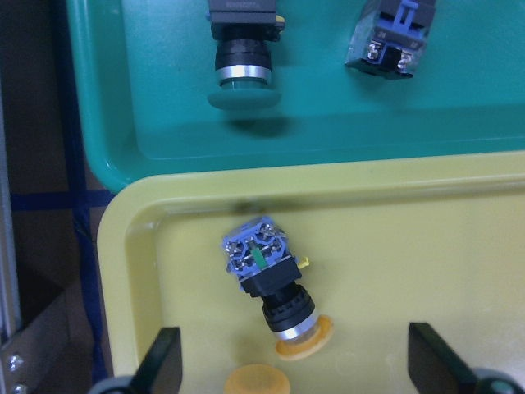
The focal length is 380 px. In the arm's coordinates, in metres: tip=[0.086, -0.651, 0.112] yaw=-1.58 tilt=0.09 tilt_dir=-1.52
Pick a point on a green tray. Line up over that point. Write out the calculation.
Green tray: at (144, 53)
Where the gripper would land: (276, 289)
Gap right in the image ~ -0.073 m
Gap up in the image ~ 0.140 m
Image right, in the arm's axes = (cos(yaw), sin(yaw)) = (cos(-1.58), sin(-1.58)) = (-0.009, -1.000)
Image up, in the arm's axes = (-sin(yaw), cos(yaw)) = (1.000, -0.009)
Move = gap right * image right + gap up * image up = -0.073 * (-0.009, -1.000) + 0.140 * (1.000, -0.009) = (0.141, 0.072) m
Target = tip + move = (0.086, -0.651) + (0.141, 0.072) = (0.227, -0.579) m
Distance to move = sqrt(0.141**2 + 0.072**2) = 0.158 m
Already lined up (within 0.02 m)? 0.158 >= 0.02, so no
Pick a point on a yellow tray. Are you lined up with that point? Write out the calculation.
Yellow tray: at (414, 240)
Where the gripper would land: (276, 289)
Gap right in the image ~ 0.102 m
Gap up in the image ~ 0.018 m
Image right, in the arm's axes = (cos(yaw), sin(yaw)) = (cos(-1.58), sin(-1.58)) = (-0.009, -1.000)
Image up, in the arm's axes = (-sin(yaw), cos(yaw)) = (1.000, -0.009)
Move = gap right * image right + gap up * image up = 0.102 * (-0.009, -1.000) + 0.018 * (1.000, -0.009) = (0.017, -0.102) m
Target = tip + move = (0.086, -0.651) + (0.017, -0.102) = (0.103, -0.753) m
Distance to move = sqrt(0.017**2 + (-0.102)**2) = 0.103 m
Lined up (within 0.02 m)? 0.103 >= 0.02, so no
